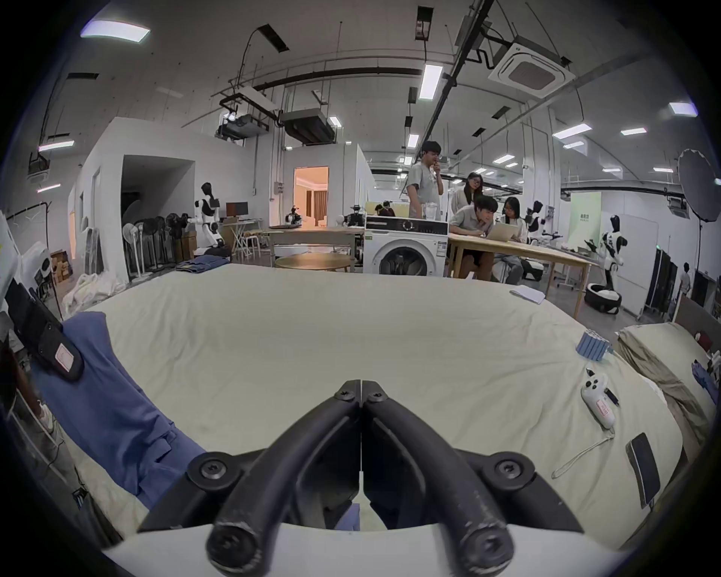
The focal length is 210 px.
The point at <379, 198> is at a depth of 822 cm.
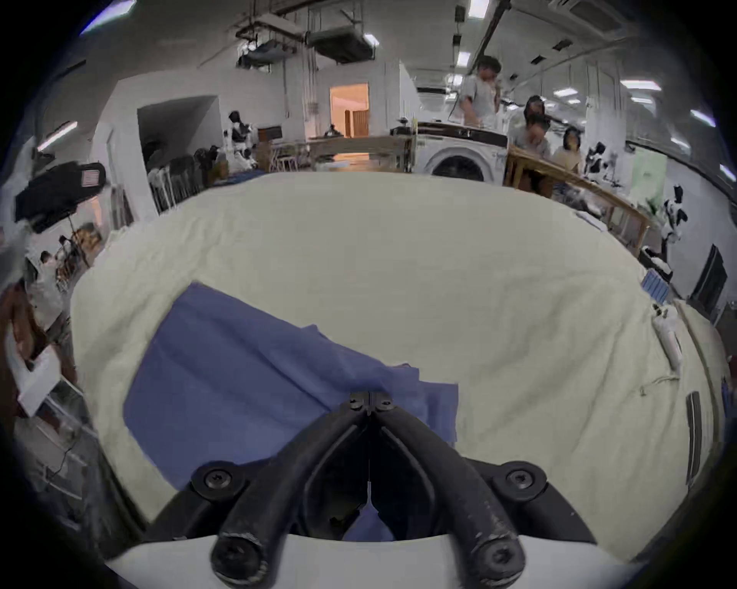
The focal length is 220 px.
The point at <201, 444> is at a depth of 13 cm.
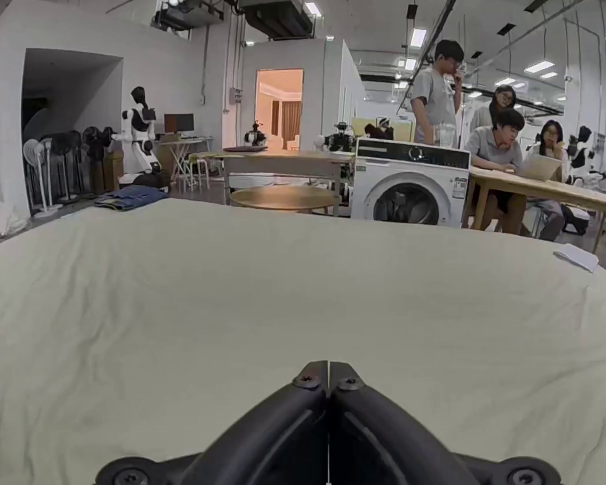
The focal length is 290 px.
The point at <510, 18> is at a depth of 488 cm.
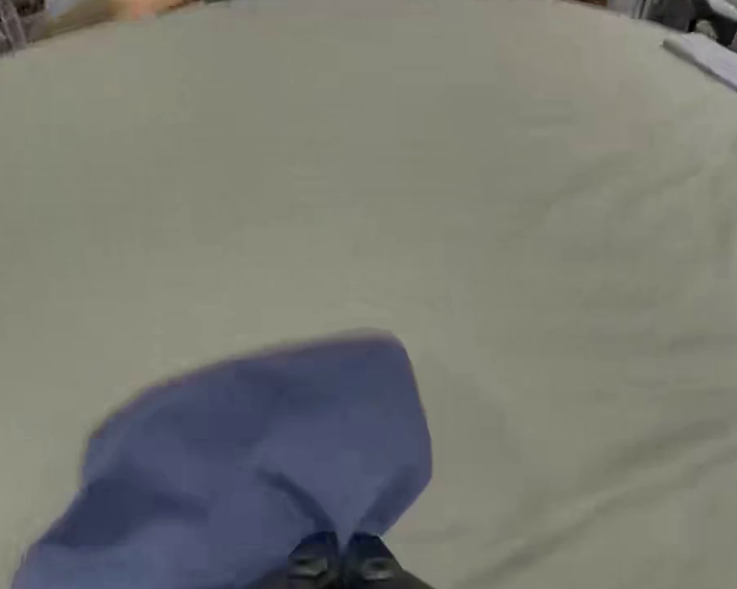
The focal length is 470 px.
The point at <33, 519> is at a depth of 14 cm.
